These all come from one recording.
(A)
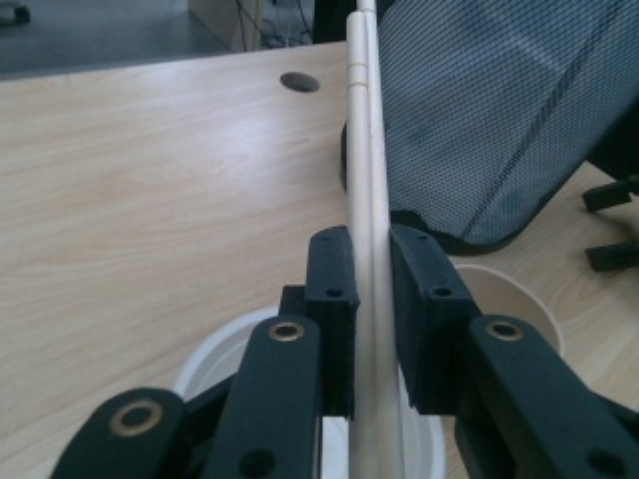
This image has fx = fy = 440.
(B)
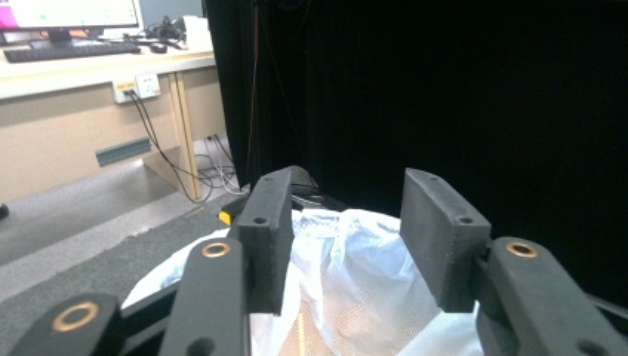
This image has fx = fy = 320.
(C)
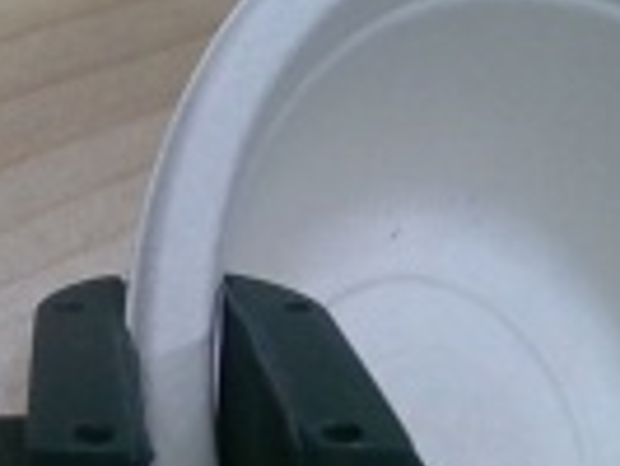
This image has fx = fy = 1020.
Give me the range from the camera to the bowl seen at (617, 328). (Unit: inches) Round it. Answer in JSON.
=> {"value_in": 7}
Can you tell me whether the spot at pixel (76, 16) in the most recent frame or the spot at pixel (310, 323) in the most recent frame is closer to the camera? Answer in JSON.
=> {"value": "spot at pixel (310, 323) in the most recent frame"}
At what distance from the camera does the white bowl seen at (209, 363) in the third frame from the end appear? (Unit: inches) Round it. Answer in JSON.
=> {"value_in": 9}
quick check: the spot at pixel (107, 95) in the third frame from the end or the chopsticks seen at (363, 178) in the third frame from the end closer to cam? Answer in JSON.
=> {"value": "chopsticks seen at (363, 178) in the third frame from the end"}
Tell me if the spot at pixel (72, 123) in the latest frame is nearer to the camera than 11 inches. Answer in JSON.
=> {"value": true}
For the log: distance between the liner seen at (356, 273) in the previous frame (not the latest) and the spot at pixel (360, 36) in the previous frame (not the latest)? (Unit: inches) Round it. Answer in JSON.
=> {"value_in": 39}
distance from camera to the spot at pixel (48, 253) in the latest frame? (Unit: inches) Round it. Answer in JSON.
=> {"value_in": 6}
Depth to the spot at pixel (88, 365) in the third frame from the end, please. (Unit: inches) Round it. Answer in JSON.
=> {"value_in": 10}
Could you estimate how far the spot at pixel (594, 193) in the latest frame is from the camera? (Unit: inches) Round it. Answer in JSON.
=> {"value_in": 7}
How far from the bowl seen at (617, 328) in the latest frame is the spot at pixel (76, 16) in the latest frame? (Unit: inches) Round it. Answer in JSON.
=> {"value_in": 4}
